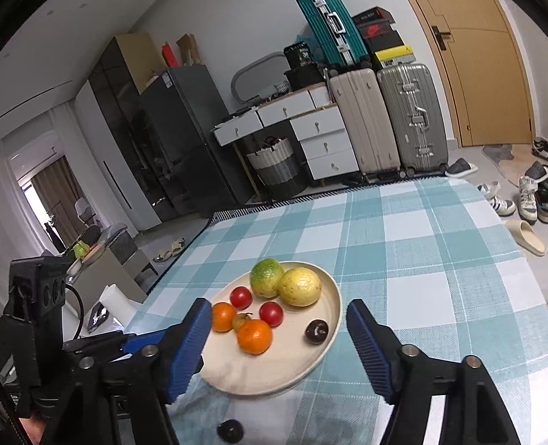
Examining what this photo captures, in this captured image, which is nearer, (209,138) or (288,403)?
(288,403)

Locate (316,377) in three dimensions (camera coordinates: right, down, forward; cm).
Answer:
(4.2, 15.0, 19.1)

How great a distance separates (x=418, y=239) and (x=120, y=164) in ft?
10.427

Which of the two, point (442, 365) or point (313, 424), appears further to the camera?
point (313, 424)

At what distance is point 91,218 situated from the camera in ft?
10.385

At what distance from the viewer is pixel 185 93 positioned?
1.661 m

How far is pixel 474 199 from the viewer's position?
0.296m

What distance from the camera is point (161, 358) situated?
0.067 meters

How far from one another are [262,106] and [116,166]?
2195 millimetres

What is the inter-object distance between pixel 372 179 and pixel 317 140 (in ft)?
1.515

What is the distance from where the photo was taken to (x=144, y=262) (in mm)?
1610

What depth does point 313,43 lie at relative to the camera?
1262mm

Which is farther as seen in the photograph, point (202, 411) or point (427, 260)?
point (427, 260)

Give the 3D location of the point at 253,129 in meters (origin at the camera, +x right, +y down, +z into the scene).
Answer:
(-0.153, -0.681, 1.628)

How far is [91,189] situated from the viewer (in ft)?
8.437

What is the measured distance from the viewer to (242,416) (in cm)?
17.6

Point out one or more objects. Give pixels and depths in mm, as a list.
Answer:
- loose dark fruit (231, 431): 148 mm

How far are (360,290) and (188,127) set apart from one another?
6.417 feet
